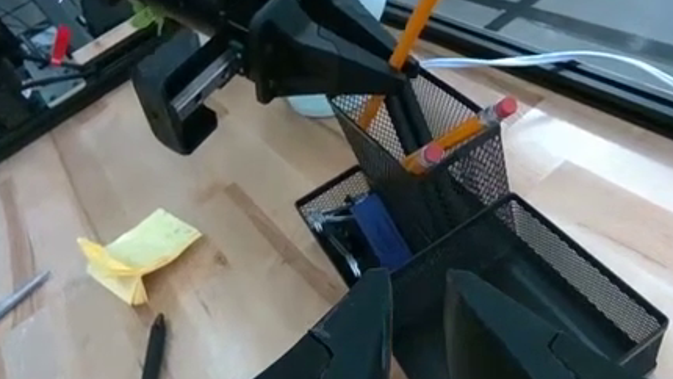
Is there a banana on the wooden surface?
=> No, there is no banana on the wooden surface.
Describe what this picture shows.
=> Black robotic grippers are seen over a wooden tabletop with a black mesh desk organizer holding pencils, along with yellow sticky notes and pens lying nearby.
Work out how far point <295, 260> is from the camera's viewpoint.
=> ~36.4 centimetres
